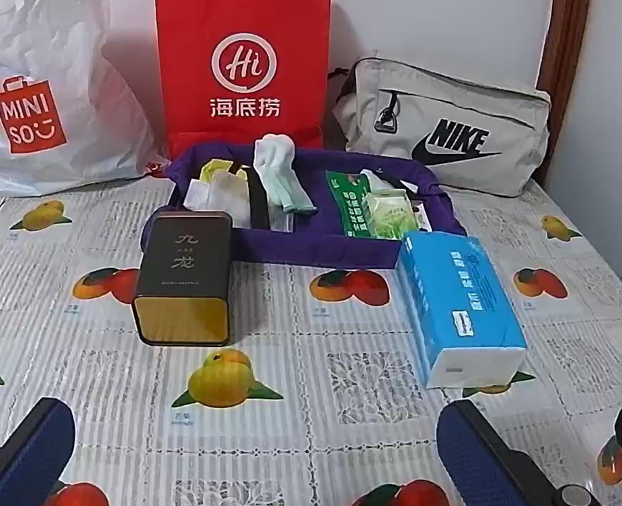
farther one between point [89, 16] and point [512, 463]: point [89, 16]
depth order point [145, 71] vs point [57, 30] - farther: point [145, 71]
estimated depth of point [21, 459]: 6.8 cm
